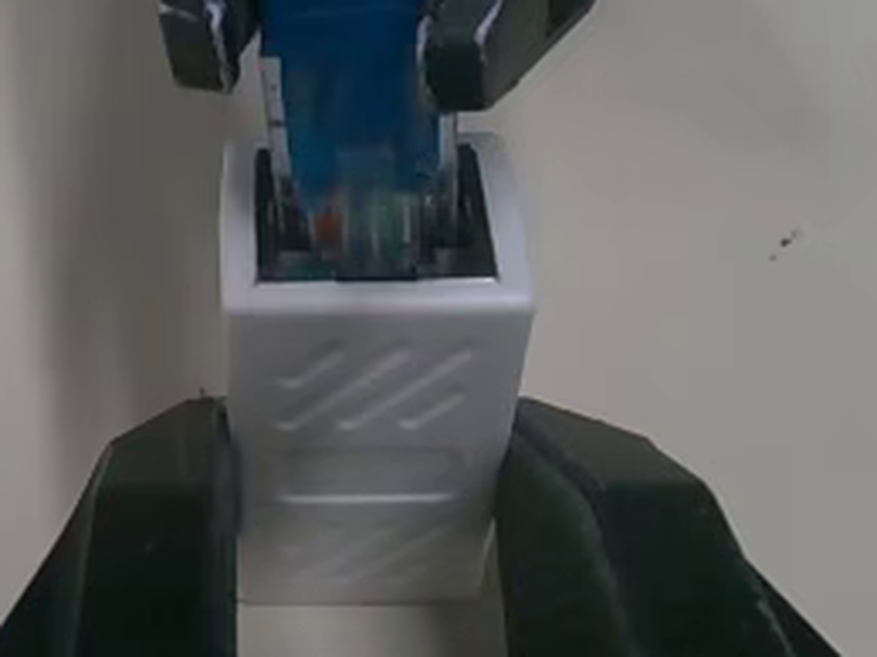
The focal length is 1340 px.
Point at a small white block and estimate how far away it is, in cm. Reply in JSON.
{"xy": [370, 397], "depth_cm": 9.0}
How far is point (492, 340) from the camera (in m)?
0.087
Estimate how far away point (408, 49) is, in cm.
8.1
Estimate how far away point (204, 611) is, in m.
0.069
